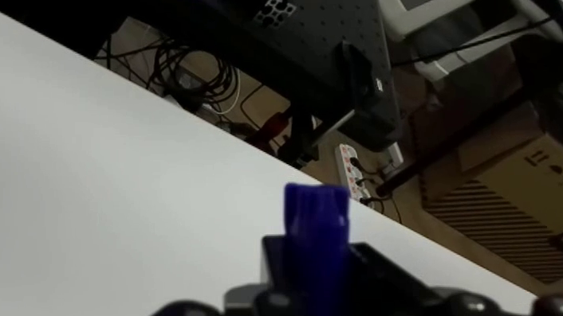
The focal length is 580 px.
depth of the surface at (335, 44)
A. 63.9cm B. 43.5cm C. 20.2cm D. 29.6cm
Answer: A
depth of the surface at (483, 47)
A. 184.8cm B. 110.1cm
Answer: A
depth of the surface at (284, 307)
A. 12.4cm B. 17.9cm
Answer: A
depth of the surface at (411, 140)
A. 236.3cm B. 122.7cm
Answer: A
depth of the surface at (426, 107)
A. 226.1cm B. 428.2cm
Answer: A
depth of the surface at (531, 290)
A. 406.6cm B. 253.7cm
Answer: B
